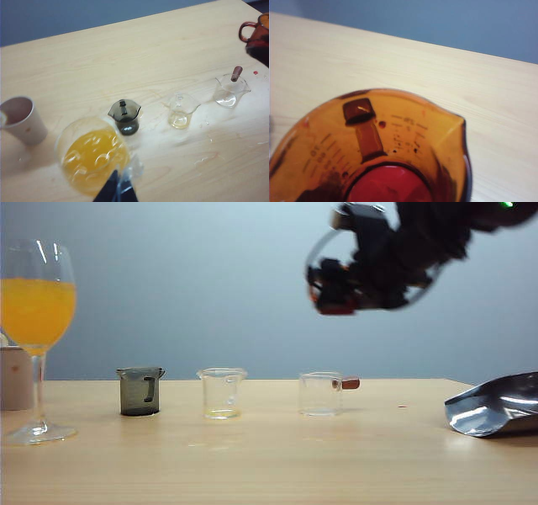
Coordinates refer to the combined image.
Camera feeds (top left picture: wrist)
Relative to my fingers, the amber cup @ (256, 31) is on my right.
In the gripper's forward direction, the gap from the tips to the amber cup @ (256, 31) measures 0.279 m.
